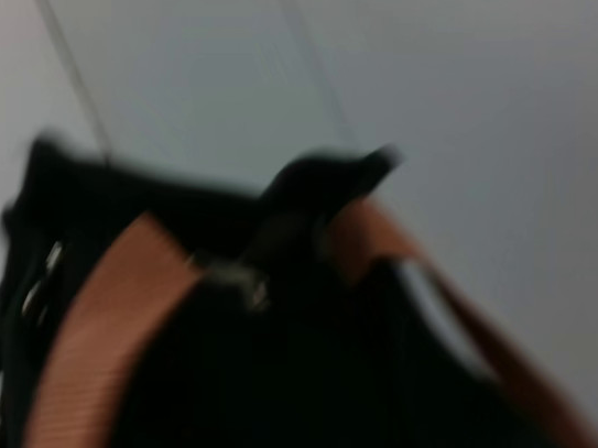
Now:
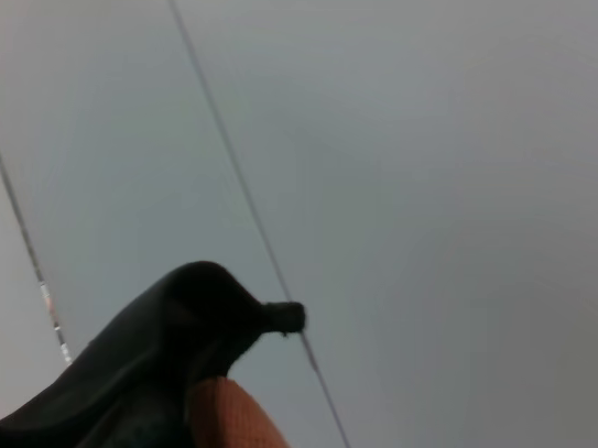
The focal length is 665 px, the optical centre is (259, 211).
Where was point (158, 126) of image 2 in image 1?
[213, 19]
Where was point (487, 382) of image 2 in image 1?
[578, 298]
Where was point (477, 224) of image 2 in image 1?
[576, 121]
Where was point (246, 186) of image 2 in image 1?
[309, 84]
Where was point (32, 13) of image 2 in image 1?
out of view
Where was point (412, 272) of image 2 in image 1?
[496, 177]
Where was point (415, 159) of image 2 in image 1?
[505, 46]
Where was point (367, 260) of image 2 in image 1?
[444, 164]
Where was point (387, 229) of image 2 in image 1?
[468, 129]
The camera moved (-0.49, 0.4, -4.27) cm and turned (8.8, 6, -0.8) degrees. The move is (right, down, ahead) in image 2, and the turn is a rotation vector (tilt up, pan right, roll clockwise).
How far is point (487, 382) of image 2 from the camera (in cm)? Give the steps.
Same point in image 1: (578, 298)
Lens distortion: small
Corrected for the turn = (578, 298) rotated by (-8.8, -6, 0.8) degrees = (503, 403)
Disparity in y = 403 - 382 = 21 px
Pixels from centre = 403 - 211 = 192 px
Depth = (focal length × move down - pixels from centre × move ahead) / disparity = (665 × 0.4 - 192 × (-4.27)) / 21 = (266 - (-819.84)) / 21 = 1085.84 / 21 = 51.7 cm
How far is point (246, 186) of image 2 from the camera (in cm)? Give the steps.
Same point in image 1: (309, 84)
Lens distortion: small
Corrected for the turn = (309, 84) rotated by (-8.8, -6, 0.8) degrees = (240, 188)
Disparity in x = 240 - 246 = -6 px, too small to triangulate
Depth by eye ≈ 63.1 cm
